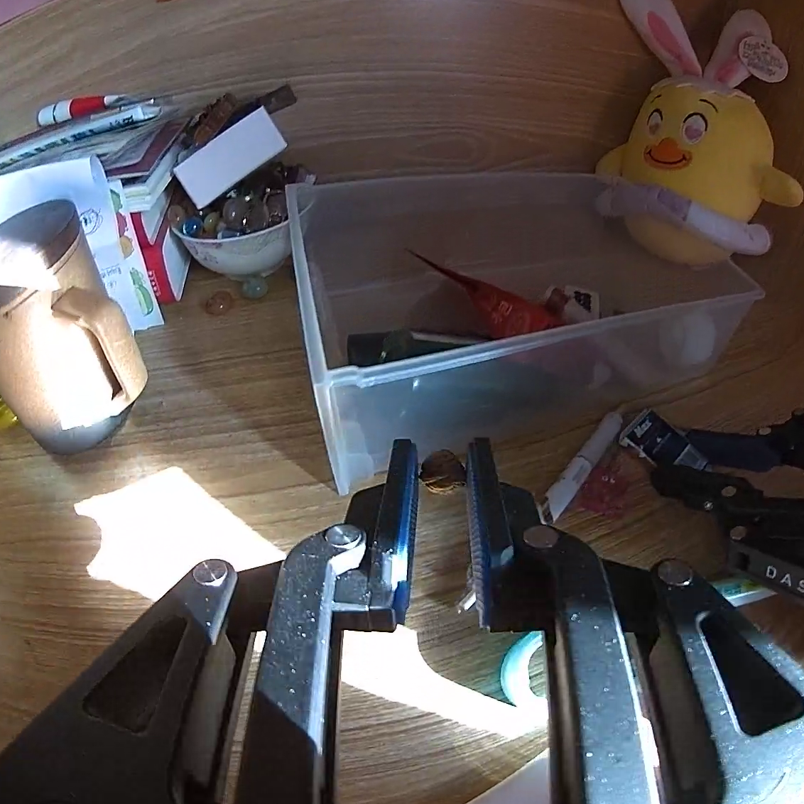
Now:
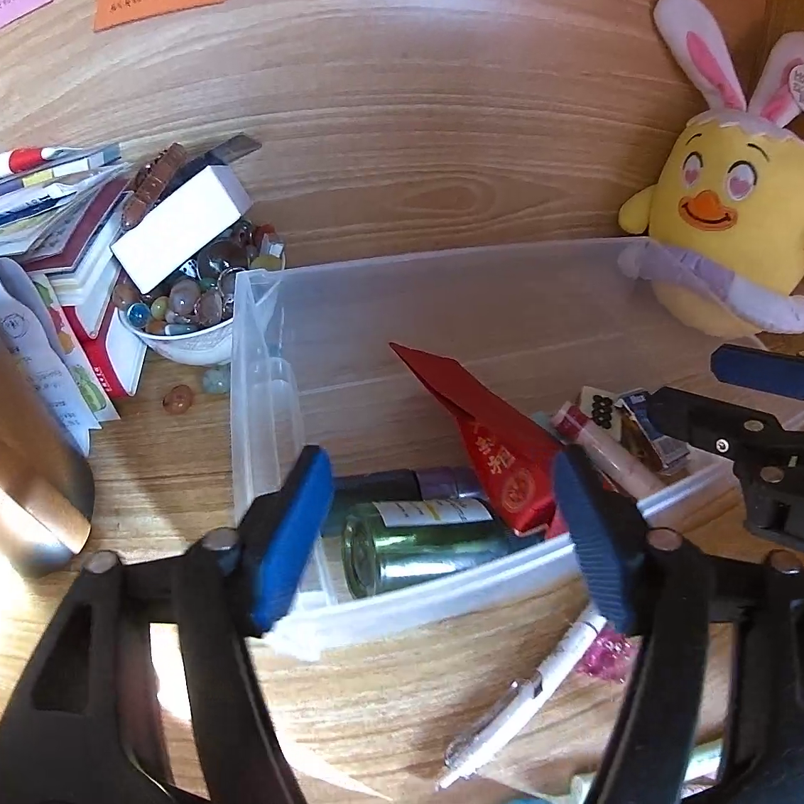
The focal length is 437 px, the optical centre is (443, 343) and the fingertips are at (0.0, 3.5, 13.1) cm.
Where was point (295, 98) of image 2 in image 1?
[325, 63]
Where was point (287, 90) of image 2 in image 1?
[319, 57]
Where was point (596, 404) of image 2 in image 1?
[578, 297]
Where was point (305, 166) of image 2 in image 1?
[332, 119]
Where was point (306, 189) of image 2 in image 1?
[332, 139]
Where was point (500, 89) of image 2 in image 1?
[493, 60]
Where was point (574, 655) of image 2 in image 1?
[575, 483]
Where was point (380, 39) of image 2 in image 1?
[396, 18]
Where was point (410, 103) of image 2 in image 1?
[419, 70]
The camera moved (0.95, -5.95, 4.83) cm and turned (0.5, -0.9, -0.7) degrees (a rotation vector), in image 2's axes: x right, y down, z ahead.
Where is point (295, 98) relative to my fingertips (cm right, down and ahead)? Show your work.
In image 1: (325, 63)
Lens distortion: large, but it has little effect on this depth
Corrected for the turn = (325, 63) rotated by (-0.5, 0.9, 0.7) degrees = (336, 68)
Shift in x = 336 - 295 = 41 px
Pixels from centre = 336 - 443 = -107 px
Depth = (focal length * move right - pixels from centre * move ahead) / shift = (437 * 0.95 - (-107) * 4.83) / 41 = (415.15 - (-516.81)) / 41 = 931.96 / 41 = 22.7 cm
Right of the camera ≈ -9.1 cm
Down from the camera ≈ -15.1 cm
Offset = (right, down, depth) - fingertips = (-9.1, -15.1, 22.7) - (0.0, 3.5, 13.1) = (-9.1, -18.6, 9.6) cm
Is that point where the fingertips would close? no
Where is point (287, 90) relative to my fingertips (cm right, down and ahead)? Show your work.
In image 1: (319, 57)
Lens distortion: large, but it has little effect on this depth
Corrected for the turn = (319, 57) rotated by (-0.5, 0.9, 0.7) degrees = (330, 62)
Shift in x = 330 - 287 = 43 px
Pixels from centre = 330 - 443 = -113 px
Depth = (focal length * move right - pixels from centre * move ahead) / shift = (437 * 0.95 - (-113) * 4.83) / 43 = (415.15 - (-545.79)) / 43 = 960.94 / 43 = 22.3 cm
Right of the camera ≈ -9.6 cm
Down from the camera ≈ -15.5 cm
Offset = (right, down, depth) - fingertips = (-9.6, -15.5, 22.3) - (0.0, 3.5, 13.1) = (-9.6, -19.0, 9.2) cm
Is that point where the fingertips would close? no
